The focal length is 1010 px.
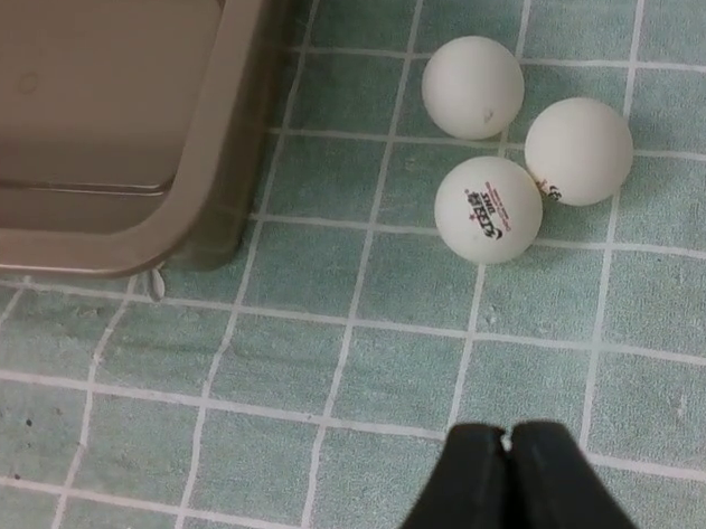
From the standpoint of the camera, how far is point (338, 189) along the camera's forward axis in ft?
1.391

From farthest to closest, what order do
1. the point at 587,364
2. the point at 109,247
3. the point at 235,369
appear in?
the point at 235,369 > the point at 587,364 > the point at 109,247

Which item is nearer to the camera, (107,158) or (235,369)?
(235,369)

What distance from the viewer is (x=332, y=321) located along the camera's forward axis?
0.405m

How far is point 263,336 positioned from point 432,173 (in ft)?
0.309

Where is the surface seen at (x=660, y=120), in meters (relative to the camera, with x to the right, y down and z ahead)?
(0.122, -0.058, 0.392)

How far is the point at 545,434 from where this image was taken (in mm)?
110

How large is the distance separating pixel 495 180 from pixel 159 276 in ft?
0.499

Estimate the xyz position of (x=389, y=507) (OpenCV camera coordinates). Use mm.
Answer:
(14, 88, 371)

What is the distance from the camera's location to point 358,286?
40.6cm

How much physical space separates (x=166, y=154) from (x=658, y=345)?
22.5cm

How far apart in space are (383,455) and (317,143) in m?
0.137

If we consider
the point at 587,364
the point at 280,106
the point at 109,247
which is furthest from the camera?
the point at 280,106

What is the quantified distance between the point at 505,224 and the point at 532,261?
35 millimetres

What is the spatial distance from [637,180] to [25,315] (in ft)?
0.848

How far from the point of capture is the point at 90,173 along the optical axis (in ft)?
1.507

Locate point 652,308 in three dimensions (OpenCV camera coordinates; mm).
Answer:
(110, 16, 365)

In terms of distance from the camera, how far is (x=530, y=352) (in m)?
0.375

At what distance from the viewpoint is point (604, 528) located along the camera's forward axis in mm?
88

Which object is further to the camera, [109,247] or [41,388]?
[41,388]

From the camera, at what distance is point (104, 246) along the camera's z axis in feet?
1.099

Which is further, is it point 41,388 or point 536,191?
point 41,388

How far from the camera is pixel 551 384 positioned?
14.50 inches
